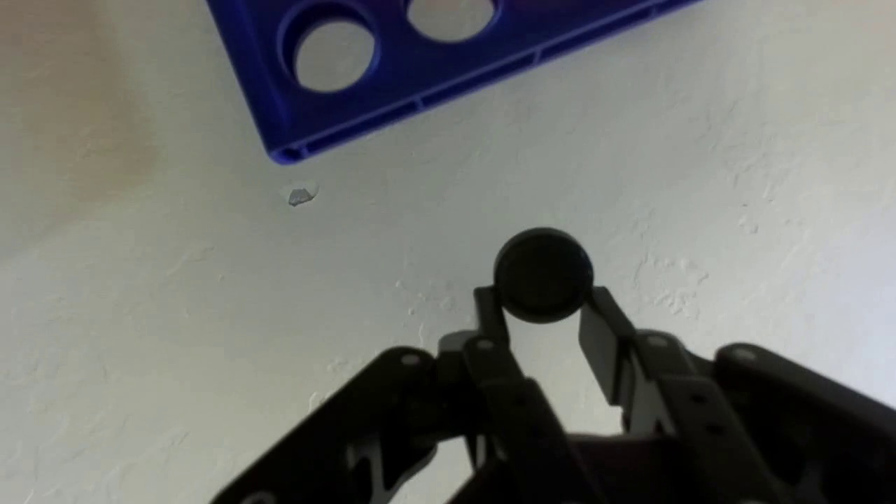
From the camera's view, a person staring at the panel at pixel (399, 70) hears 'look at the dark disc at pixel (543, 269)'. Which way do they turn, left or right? right
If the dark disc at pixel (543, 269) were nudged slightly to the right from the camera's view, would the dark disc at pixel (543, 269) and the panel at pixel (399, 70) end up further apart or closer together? further apart
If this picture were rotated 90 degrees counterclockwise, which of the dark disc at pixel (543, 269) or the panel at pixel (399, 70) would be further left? the panel
